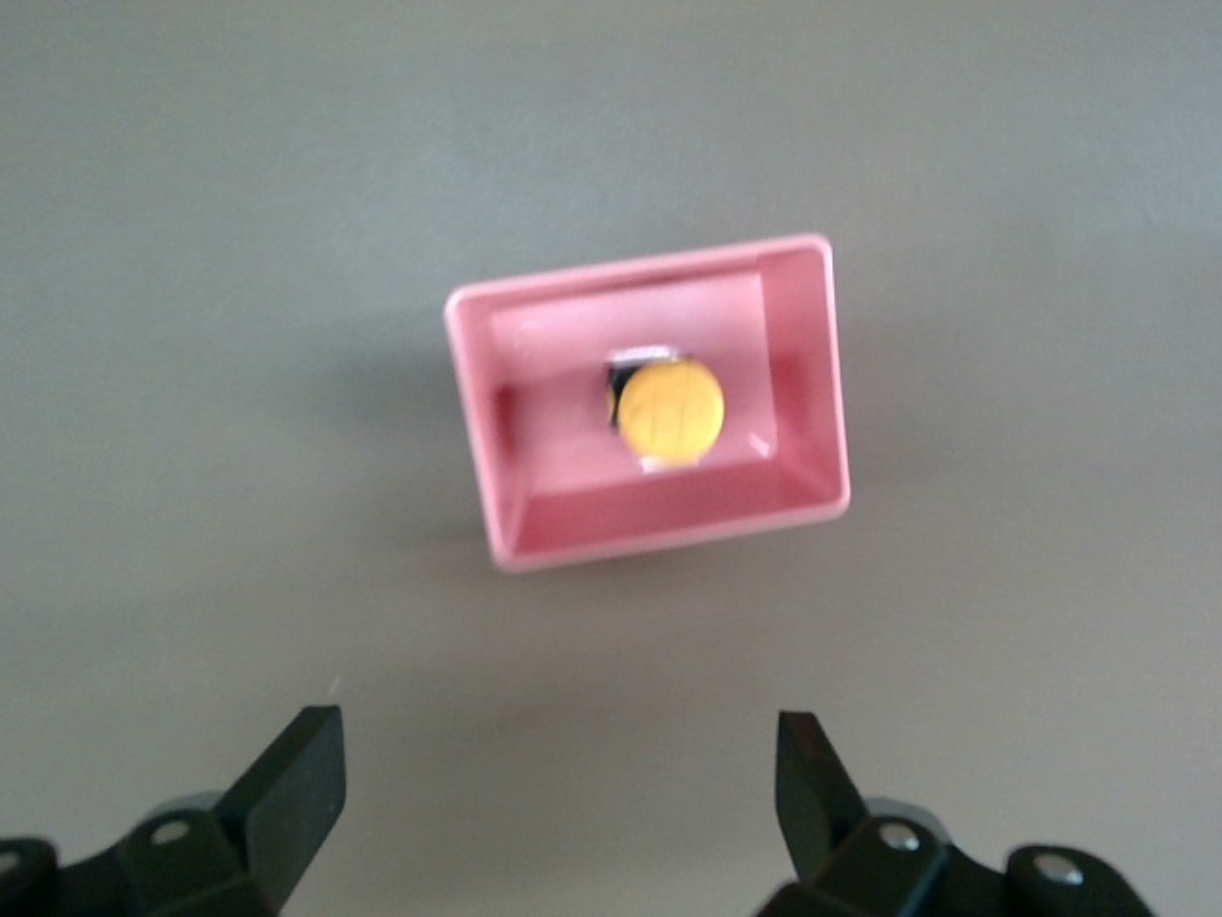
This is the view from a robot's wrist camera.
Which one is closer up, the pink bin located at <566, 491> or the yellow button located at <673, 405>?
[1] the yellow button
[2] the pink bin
[1] the yellow button

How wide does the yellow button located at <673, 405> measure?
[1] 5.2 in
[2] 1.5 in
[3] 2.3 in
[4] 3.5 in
[2] 1.5 in

